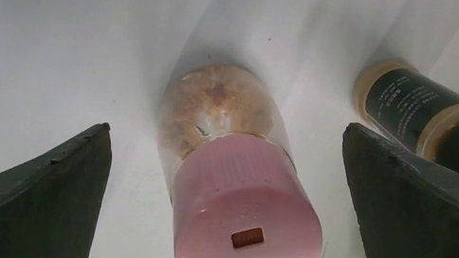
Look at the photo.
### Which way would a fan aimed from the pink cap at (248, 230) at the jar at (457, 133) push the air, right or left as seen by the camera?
right

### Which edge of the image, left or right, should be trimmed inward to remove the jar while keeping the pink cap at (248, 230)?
right

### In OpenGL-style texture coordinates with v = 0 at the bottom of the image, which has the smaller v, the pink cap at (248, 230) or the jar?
the pink cap

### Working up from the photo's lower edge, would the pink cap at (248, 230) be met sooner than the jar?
yes

